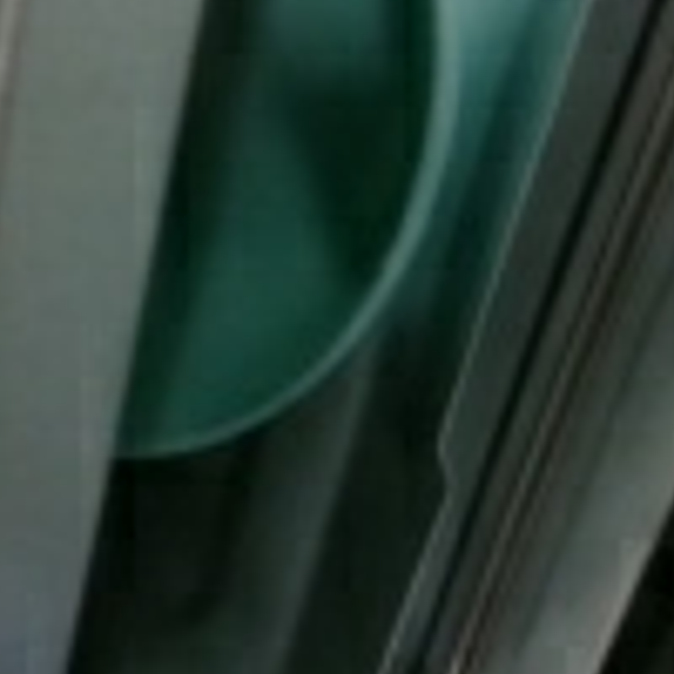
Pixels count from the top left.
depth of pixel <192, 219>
0.166 m
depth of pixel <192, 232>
0.165 m
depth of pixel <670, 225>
0.230 m
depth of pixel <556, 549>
0.269 m
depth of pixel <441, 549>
0.266 m
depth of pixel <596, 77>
0.225 m
